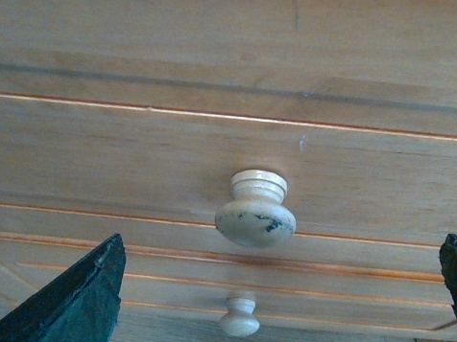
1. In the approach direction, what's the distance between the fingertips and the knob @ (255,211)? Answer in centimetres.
0.9 centimetres
